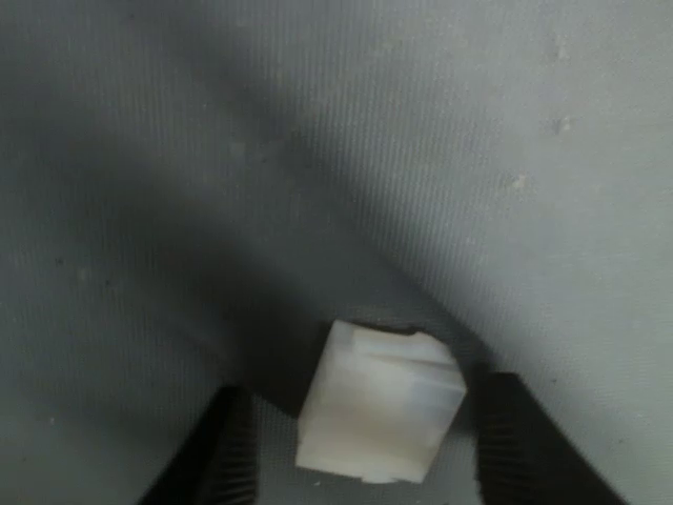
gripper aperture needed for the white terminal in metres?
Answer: 0.025 metres
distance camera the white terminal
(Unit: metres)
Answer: 0.108 metres
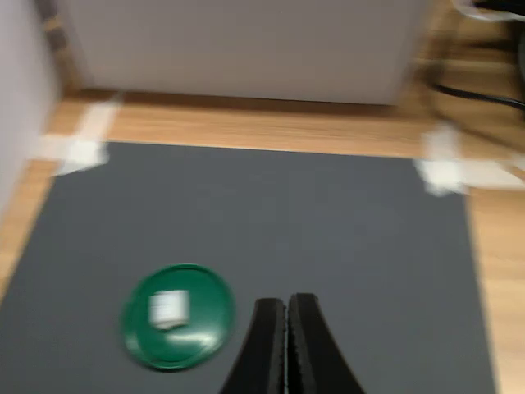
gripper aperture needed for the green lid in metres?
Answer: 0.089 metres
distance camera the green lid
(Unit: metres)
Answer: 0.389 metres
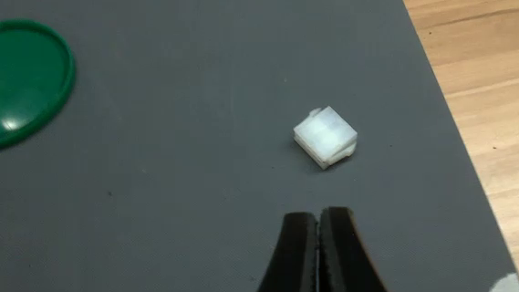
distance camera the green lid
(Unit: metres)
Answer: 0.321 metres
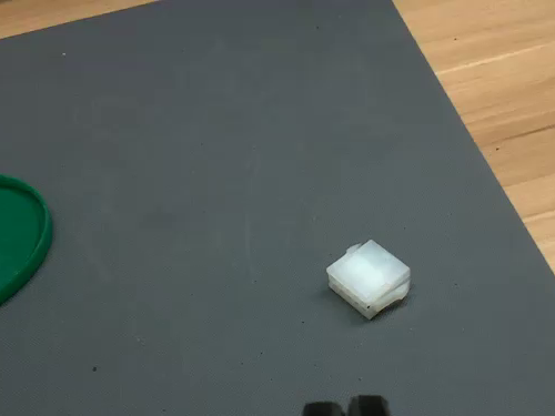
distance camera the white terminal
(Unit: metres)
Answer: 0.264 metres
